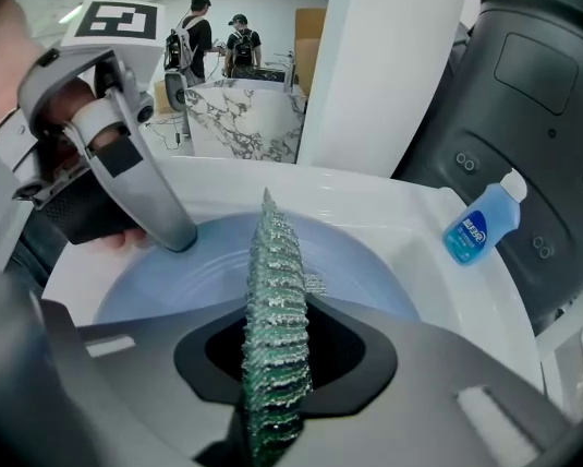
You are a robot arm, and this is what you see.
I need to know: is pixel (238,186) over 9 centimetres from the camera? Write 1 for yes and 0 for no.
1

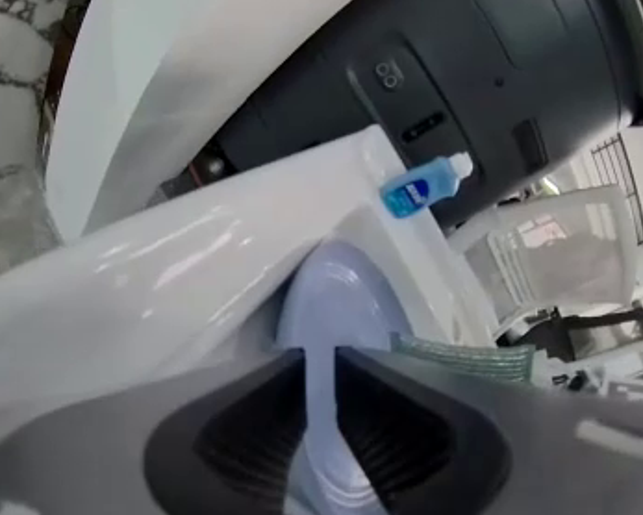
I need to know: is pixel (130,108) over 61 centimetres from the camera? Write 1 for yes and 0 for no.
0

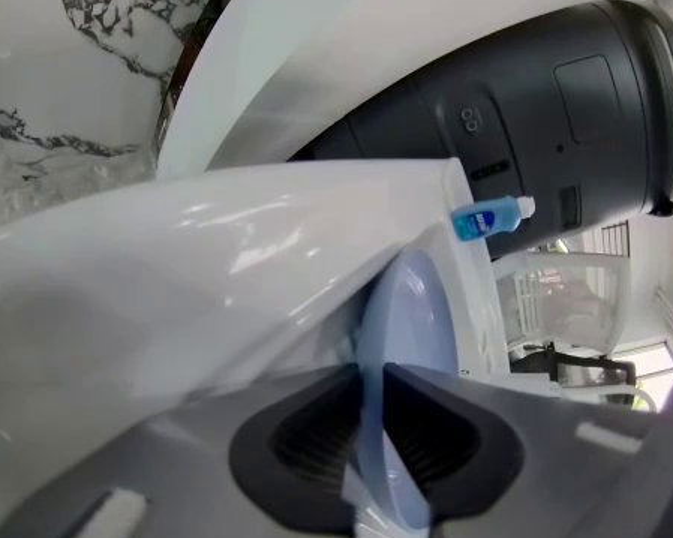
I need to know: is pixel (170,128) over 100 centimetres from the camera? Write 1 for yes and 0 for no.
0

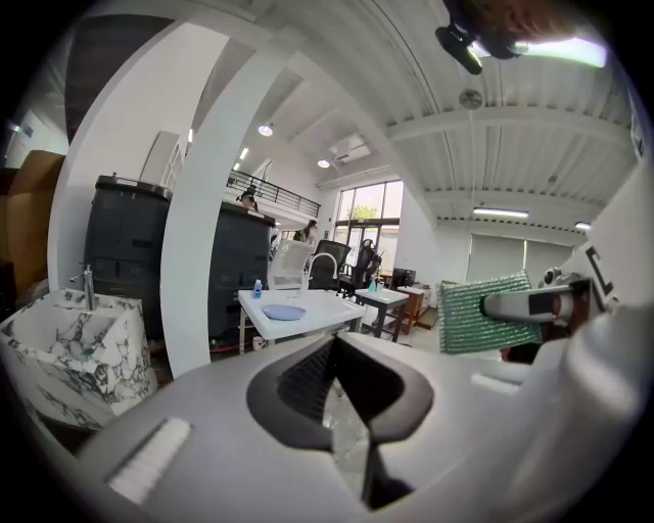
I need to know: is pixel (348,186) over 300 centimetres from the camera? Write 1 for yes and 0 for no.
1

